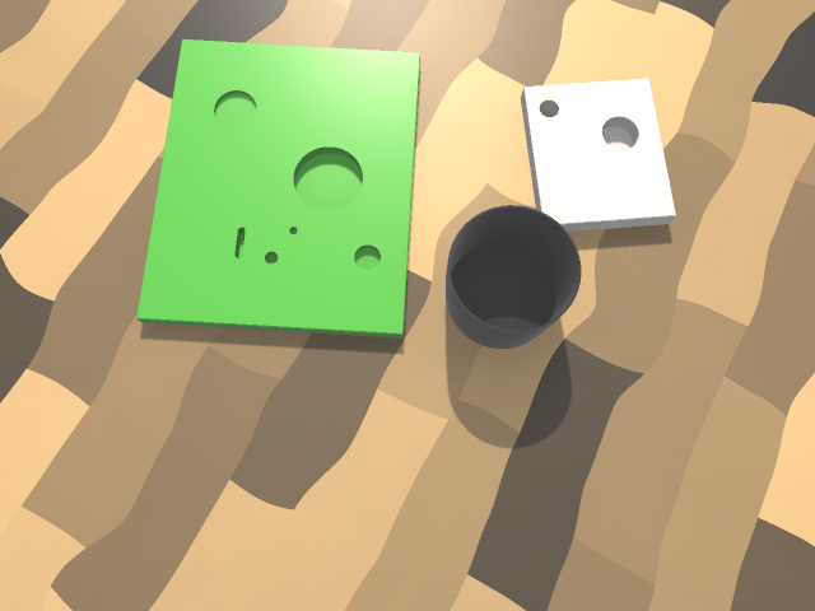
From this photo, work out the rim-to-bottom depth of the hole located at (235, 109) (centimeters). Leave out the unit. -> 0.3
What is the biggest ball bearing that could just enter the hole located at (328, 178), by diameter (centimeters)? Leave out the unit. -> 3.8
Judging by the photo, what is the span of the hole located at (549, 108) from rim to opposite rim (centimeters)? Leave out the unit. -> 1.1
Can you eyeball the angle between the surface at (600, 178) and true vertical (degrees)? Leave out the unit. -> 90
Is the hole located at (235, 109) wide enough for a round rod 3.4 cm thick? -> No
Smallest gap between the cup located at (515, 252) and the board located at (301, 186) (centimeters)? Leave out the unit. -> 2.1
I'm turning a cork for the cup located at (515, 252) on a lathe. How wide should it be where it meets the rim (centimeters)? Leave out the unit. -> 6.1
